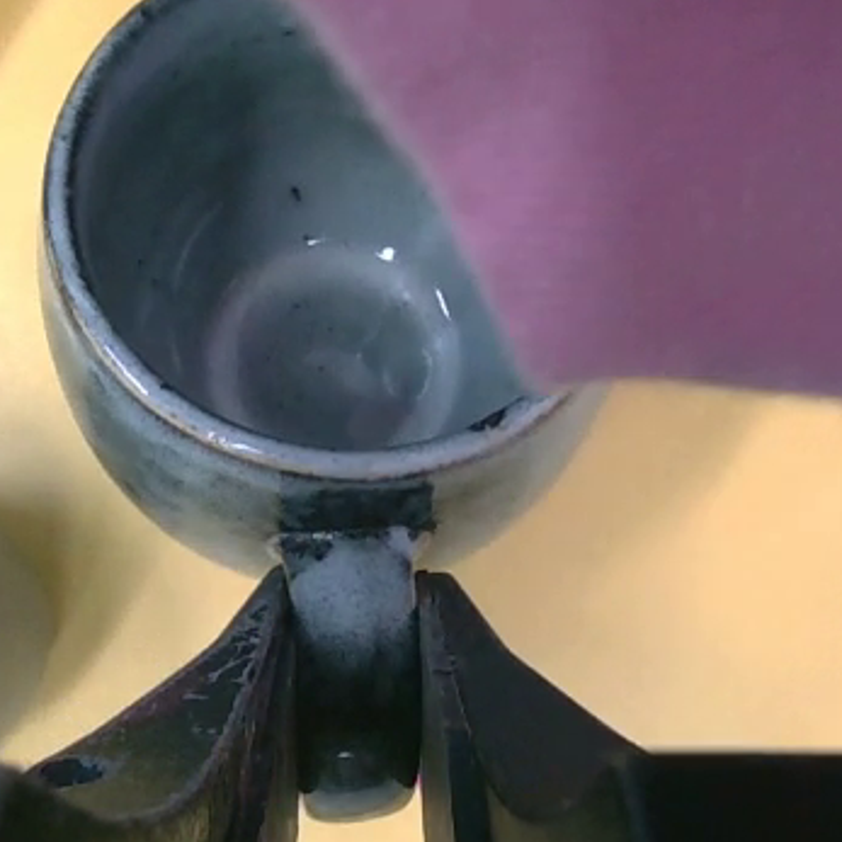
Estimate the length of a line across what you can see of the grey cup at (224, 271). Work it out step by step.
Physical span ≈ 8.3 cm
Edges: (76, 84), (451, 558)
Span in pixels = √((451 - 76)² + (558 - 84)²) = 604 px
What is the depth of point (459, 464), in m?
0.120
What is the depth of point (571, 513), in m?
0.214
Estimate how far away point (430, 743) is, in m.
0.115
